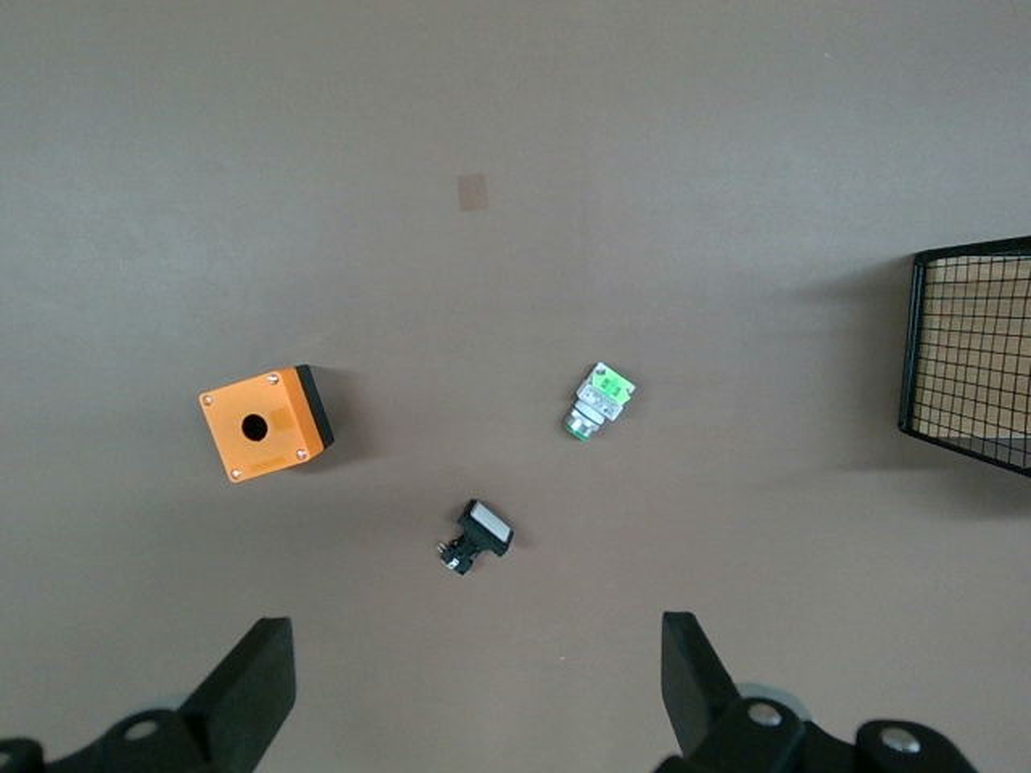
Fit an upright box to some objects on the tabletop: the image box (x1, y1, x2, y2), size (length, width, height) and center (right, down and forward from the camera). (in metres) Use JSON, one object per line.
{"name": "orange box", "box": [198, 366, 333, 483], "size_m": [0.080, 0.076, 0.063], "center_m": [-0.202, 0.027, 0.528]}
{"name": "black electrical connector", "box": [438, 499, 514, 575], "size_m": [0.063, 0.050, 0.033], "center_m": [-0.039, 0.137, 0.553]}

